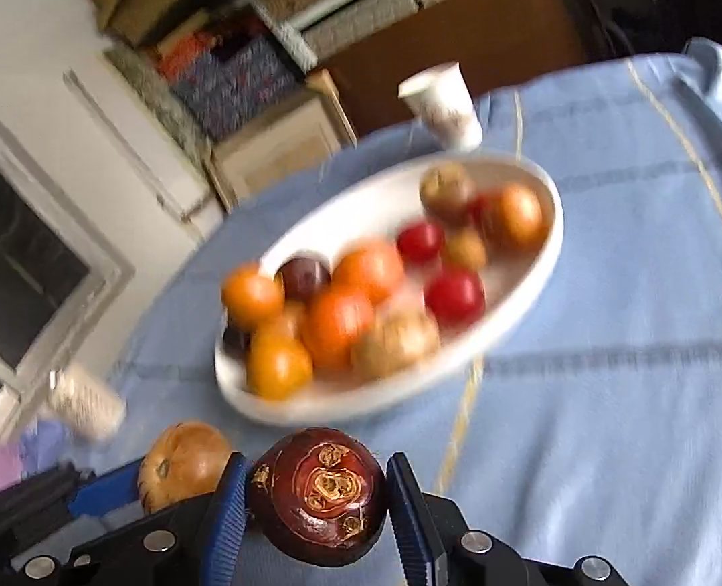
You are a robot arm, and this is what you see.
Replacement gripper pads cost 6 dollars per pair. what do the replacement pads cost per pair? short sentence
They cost 6 dollars per pair.

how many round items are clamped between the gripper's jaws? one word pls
One

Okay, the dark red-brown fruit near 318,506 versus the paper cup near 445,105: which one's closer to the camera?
Should be the dark red-brown fruit.

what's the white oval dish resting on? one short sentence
It is on the blue tablecloth.

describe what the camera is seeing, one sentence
A gripper holds a shiny dark red-brown round item over a table with a blue cloth, with a white oval dish of assorted round produce behind it.

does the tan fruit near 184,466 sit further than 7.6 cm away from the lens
yes

